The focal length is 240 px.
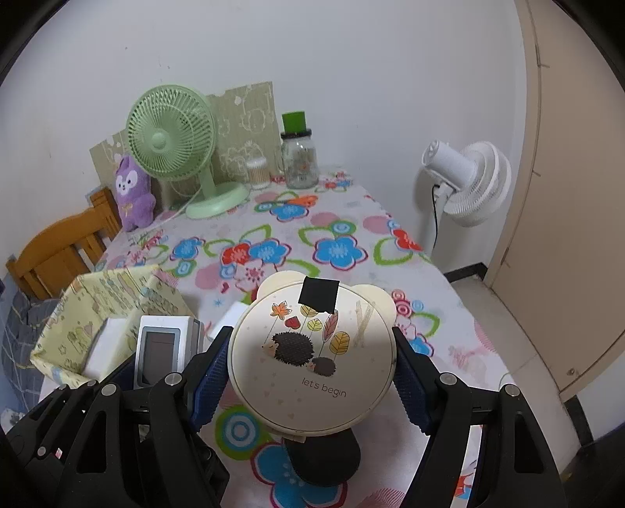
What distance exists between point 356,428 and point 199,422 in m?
0.161

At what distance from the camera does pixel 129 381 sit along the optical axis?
10.4cm

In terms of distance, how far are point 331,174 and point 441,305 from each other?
1.573 feet

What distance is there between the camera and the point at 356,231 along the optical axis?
0.396 metres

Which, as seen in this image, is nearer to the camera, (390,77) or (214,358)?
(214,358)

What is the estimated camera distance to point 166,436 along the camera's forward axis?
4.6 cm

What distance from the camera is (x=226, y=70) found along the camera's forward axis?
436mm

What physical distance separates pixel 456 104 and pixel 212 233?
2.833 feet

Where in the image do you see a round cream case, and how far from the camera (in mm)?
[312, 359], 95 mm

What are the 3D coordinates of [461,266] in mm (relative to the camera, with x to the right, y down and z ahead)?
(819, -8, 1121)

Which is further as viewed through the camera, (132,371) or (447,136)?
(447,136)

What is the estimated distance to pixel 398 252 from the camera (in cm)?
34.4

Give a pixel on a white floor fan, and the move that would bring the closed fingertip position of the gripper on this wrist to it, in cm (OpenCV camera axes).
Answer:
(464, 180), offset (44.3, -28.8, 42.7)

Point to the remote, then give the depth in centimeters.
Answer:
(158, 347), 11.8 centimeters

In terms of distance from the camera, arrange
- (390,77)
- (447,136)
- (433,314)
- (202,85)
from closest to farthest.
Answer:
(433,314), (202,85), (390,77), (447,136)

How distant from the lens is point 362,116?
58.8cm

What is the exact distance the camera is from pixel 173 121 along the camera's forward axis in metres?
0.329

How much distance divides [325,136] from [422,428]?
2.295 feet

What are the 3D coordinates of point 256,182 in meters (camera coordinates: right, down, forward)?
(-0.142, -0.223, 0.591)

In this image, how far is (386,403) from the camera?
18.6 cm
